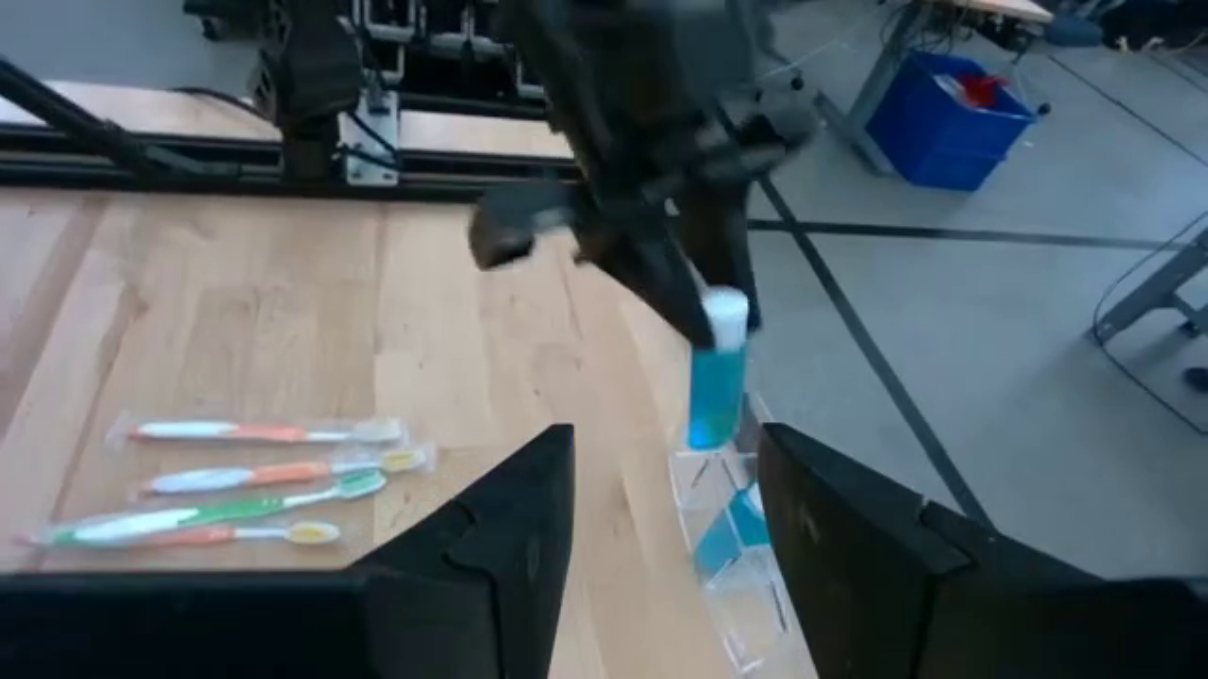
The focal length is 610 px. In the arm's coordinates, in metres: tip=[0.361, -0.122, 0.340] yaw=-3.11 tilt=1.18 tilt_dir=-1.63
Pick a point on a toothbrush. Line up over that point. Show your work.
Toothbrush: pixel (127, 527)
Going straight down, the gripper lands: below the image
Gap right in the image ≈ -0.248 m
Gap up in the image ≈ 0.125 m
Image right, in the arm's axes = (cos(yaw), sin(yaw)) = (cos(-3.11), sin(-3.11)) = (-1.000, -0.032)
Image up, in the arm's axes = (-sin(yaw), cos(yaw)) = (0.032, -1.000)
Move = gap right * image right + gap up * image up = -0.248 * (-1.000, -0.032) + 0.125 * (0.032, -1.000) = (0.252, -0.117) m
New position = tip + move = (0.361, -0.122) + (0.252, -0.117) = (0.613, -0.239) m
Distance to move = sqrt(0.252^2 + (-0.117)^2) = 0.278 m
Already lined up (within 0.02 m)? 0.278 >= 0.02, so no
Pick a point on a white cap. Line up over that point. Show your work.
White cap: pixel (723, 300)
Going straight down, the gripper lands: below the image
Gap right in the image ≈ 0.064 m
Gap up in the image ≈ 0.157 m
Image right, in the arm's axes = (cos(yaw), sin(yaw)) = (cos(-3.11), sin(-3.11)) = (-1.000, -0.032)
Image up, in the arm's axes = (-sin(yaw), cos(yaw)) = (0.032, -1.000)
Move = gap right * image right + gap up * image up = 0.064 * (-1.000, -0.032) + 0.157 * (0.032, -1.000) = (-0.059, -0.159) m
New position = tip + move = (0.361, -0.122) + (-0.059, -0.159) = (0.302, -0.281) m
Distance to move = sqrt((-0.059)^2 + (-0.159)^2) = 0.170 m
Already lined up (within 0.02 m)? 0.170 >= 0.02, so no
